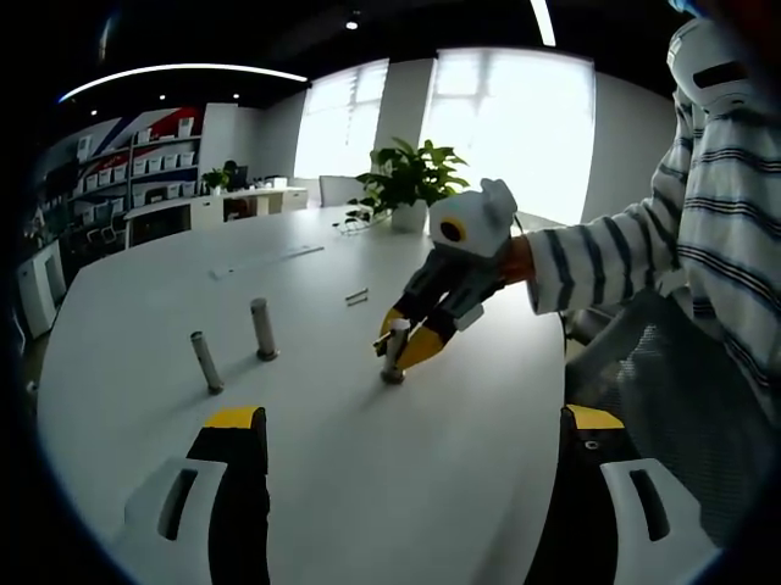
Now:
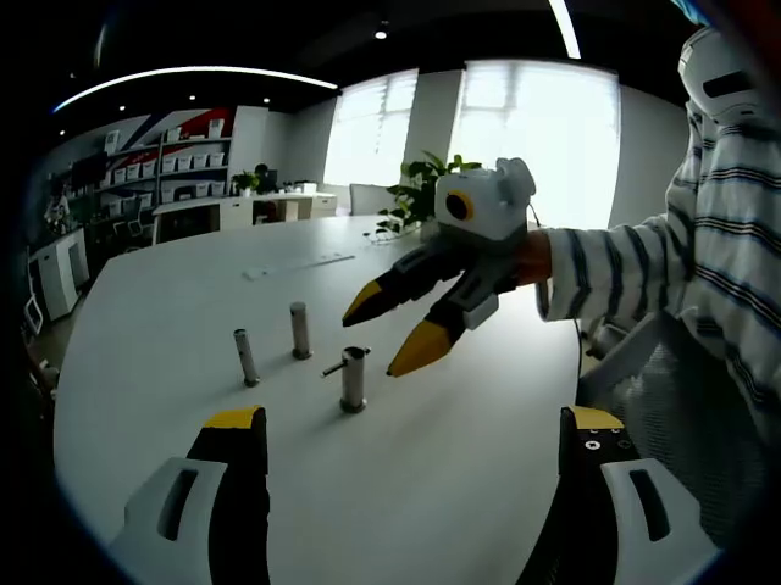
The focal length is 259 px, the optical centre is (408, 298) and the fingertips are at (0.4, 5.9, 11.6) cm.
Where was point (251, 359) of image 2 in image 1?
[213, 364]
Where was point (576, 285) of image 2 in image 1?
[559, 281]
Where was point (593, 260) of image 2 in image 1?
[573, 255]
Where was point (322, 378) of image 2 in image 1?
[293, 378]
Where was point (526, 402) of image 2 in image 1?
[515, 393]
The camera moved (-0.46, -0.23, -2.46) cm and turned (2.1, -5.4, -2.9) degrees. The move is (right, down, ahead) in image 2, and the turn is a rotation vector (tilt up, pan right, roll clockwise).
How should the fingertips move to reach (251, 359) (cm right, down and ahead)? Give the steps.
In image 1: (213, 364)
Lens distortion: too large to triangulate
Estimated depth ≈ 21.8 cm
Right of the camera ≈ -15.5 cm
Down from the camera ≈ 6.1 cm
From the fingertips = (right, down, depth) - fingertips = (-15.5, 6.1, 21.8) - (0.4, 5.9, 11.6) = (-15.9, 0.2, 10.2) cm
If I closed now, would that point be between the fingertips? no
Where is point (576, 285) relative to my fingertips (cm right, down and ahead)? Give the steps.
In image 1: (559, 281)
Lens distortion: too large to triangulate
Estimated depth ≈ 22.0 cm
Right of the camera ≈ 16.8 cm
Down from the camera ≈ -1.3 cm
From the fingertips = (right, down, depth) - fingertips = (16.8, -1.3, 22.0) - (0.4, 5.9, 11.6) = (16.4, -7.2, 10.4) cm
If I closed now, would that point be between the fingertips? no
